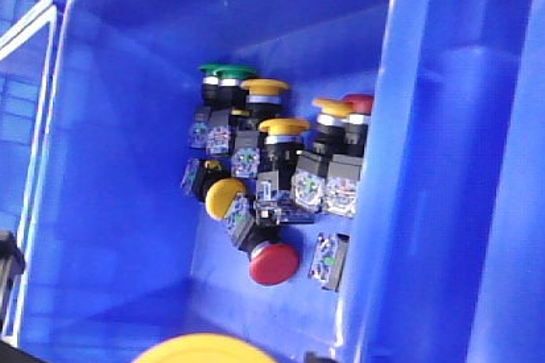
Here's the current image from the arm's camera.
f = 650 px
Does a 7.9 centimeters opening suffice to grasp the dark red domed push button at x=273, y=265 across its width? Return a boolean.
True
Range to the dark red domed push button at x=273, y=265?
Approx. 48 centimeters.
